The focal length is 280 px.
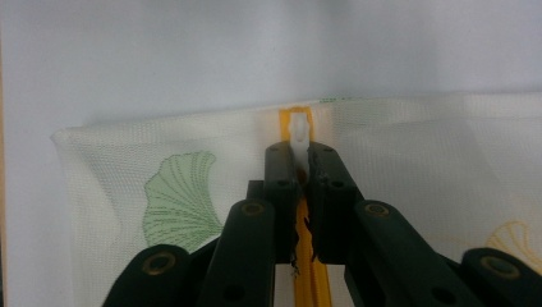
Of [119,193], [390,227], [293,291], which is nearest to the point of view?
[390,227]

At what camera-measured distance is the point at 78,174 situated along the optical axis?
0.116m

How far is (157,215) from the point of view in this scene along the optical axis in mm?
115

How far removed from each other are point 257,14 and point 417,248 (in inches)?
4.29

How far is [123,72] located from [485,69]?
0.157m

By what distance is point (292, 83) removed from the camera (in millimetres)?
119

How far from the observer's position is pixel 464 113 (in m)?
0.117

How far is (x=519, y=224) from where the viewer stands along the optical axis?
0.102 m

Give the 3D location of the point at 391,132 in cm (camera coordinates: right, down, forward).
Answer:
(5.0, -0.9, 11.5)

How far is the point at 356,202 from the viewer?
0.235 ft

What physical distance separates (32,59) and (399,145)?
0.528ft

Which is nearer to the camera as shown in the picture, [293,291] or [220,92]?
[293,291]

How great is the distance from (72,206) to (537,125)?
0.195 metres

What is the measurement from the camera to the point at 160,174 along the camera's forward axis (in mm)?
116

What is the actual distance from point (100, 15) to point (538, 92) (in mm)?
191

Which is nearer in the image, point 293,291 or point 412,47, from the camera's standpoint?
point 293,291

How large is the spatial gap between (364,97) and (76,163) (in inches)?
4.95

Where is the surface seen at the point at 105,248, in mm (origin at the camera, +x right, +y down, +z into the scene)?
(-68, 40, 114)

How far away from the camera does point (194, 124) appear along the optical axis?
4.60 inches

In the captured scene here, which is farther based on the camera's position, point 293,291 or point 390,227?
point 293,291

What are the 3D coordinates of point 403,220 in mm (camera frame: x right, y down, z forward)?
(31, 16, 64)

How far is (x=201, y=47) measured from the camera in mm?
120

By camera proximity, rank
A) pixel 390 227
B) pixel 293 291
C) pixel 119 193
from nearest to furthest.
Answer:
pixel 390 227 → pixel 293 291 → pixel 119 193
